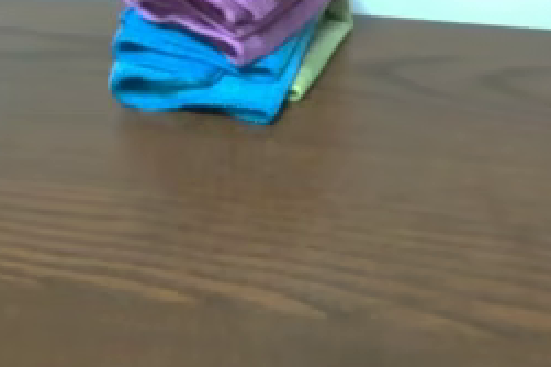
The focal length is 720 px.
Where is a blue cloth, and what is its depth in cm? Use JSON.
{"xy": [174, 75], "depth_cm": 45.2}
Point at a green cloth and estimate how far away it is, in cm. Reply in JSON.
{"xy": [306, 80], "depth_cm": 49.2}
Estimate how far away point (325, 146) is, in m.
0.444
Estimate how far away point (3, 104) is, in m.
0.473
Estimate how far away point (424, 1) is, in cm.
61.5
